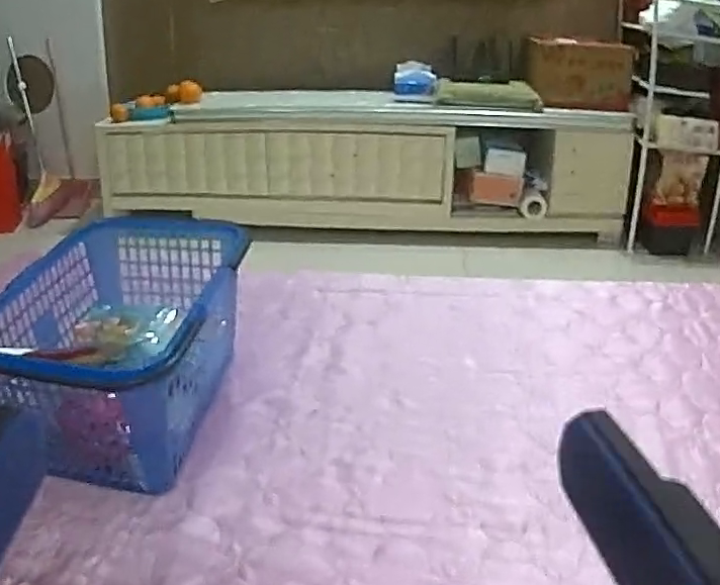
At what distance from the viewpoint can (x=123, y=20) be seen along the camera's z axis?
1.948 metres

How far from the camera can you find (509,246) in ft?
6.136

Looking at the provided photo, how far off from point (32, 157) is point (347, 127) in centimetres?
122.8

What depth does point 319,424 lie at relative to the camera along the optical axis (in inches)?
20.01

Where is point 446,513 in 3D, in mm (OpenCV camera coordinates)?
(63, 158, 421)

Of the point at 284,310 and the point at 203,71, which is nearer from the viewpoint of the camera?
the point at 284,310

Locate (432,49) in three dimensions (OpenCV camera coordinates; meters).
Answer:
(0.254, -0.806, 1.955)

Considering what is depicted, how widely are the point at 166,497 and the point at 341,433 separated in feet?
0.494

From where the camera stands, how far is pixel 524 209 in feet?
6.053

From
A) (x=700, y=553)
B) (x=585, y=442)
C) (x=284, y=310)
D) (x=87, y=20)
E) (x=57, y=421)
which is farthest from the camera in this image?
(x=87, y=20)

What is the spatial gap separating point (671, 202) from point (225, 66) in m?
1.559

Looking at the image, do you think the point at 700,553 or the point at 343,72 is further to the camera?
the point at 343,72

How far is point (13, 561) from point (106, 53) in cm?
208.0

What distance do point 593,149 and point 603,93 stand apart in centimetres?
17.8

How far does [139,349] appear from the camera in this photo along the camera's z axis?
49.4 centimetres

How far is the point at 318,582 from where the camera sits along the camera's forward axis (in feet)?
1.197

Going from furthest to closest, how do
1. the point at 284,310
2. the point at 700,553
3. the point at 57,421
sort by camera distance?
the point at 284,310 → the point at 57,421 → the point at 700,553

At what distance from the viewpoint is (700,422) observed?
0.493m

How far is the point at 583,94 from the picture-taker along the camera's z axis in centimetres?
174.1

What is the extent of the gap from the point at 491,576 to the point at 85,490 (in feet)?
0.963

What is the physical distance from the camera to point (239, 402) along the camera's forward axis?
0.530m

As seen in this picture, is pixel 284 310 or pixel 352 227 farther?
pixel 352 227

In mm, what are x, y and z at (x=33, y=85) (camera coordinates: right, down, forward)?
(-1209, -759, 1989)
